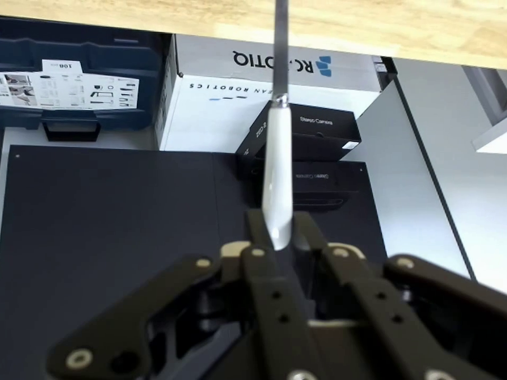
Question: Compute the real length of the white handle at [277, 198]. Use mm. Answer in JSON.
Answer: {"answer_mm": 59}

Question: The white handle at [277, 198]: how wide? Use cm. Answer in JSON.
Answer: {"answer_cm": 1.1}

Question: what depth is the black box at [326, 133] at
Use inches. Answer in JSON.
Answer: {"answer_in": 30.7}

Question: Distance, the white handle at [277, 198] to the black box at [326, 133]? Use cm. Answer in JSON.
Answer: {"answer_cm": 66.4}

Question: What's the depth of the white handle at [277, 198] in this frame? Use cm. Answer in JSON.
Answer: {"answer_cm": 15.9}

